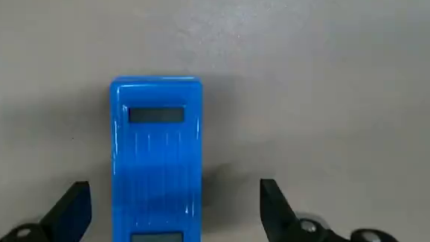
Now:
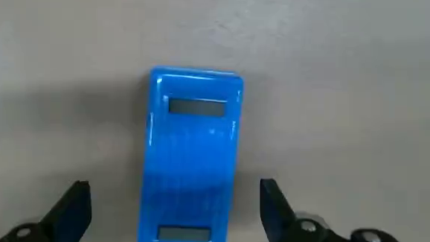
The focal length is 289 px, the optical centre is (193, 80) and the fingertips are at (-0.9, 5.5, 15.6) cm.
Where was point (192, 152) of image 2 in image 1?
[156, 158]
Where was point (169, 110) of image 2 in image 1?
[130, 120]
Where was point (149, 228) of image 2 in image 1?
[122, 236]
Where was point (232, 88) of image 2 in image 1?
[190, 93]
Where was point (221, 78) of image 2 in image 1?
[178, 83]
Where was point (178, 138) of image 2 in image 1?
[142, 146]
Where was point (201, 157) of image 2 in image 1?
[165, 163]
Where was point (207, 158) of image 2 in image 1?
[171, 163]
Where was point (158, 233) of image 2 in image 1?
[131, 240]
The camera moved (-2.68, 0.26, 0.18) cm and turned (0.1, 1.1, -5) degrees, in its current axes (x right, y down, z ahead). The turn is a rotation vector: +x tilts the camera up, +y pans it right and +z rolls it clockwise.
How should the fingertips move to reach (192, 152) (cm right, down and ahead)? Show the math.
In image 1: (156, 158)
Lens distortion: small
Without the rotation = (156, 158) rotated by (-0.1, -1.1, 5) degrees = (144, 155)
Disparity in x = 144 - 192 = -48 px
Pixels from centre = 144 - 193 = -49 px
Depth = (focal length × move right - pixels from centre × move ahead) / disparity = (289 × (-2.68) - (-49) × 0.18) / (-48) = (-774.52 - (-8.82)) / (-48) = -765.7 / (-48) = 16.0 cm
Right of the camera = (x - centre x) × depth / focal length = (192 - 193) × 16.0 / 289 = -0.1 cm
Down from the camera = (y - centre y) × depth / focal length = (152 - 80) × 16.0 / 289 = 4.0 cm
From the fingertips = (right, down, depth) - fingertips = (-0.1, 4.0, 16.0) - (-0.9, 5.5, 15.6) = (0.8, -1.5, 0.4) cm
If I closed now, would that point be between the fingertips? maybe
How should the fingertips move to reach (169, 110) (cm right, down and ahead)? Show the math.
In image 1: (130, 120)
Lens distortion: small
Without the rotation = (130, 120) rotated by (-0.1, -1.1, 5) degrees = (121, 115)
Disparity in x = 121 - 169 = -48 px
Pixels from centre = 121 - 193 = -72 px
Depth = (focal length × move right - pixels from centre × move ahead) / disparity = (289 × (-2.68) - (-72) × 0.18) / (-48) = (-774.52 - (-12.96)) / (-48) = -761.56 / (-48) = 15.9 cm
Right of the camera = (x - centre x) × depth / focal length = (169 - 193) × 15.9 / 289 = -1.3 cm
Down from the camera = (y - centre y) × depth / focal length = (110 - 80) × 15.9 / 289 = 1.7 cm
From the fingertips = (right, down, depth) - fingertips = (-1.3, 1.7, 15.9) - (-0.9, 5.5, 15.6) = (-0.4, -3.8, 0.3) cm
If I closed now, would that point be between the fingertips? no
